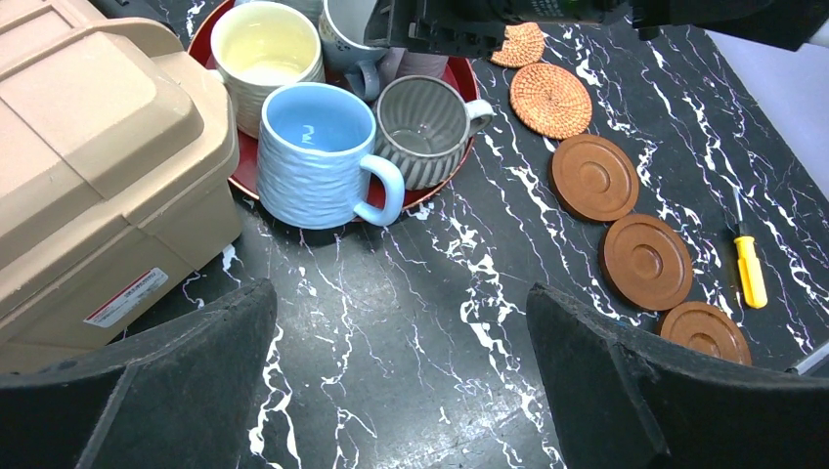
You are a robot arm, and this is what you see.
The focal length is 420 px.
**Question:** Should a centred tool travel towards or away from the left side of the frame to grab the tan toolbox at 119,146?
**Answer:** Towards.

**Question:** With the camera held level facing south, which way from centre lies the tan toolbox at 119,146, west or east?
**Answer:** East.

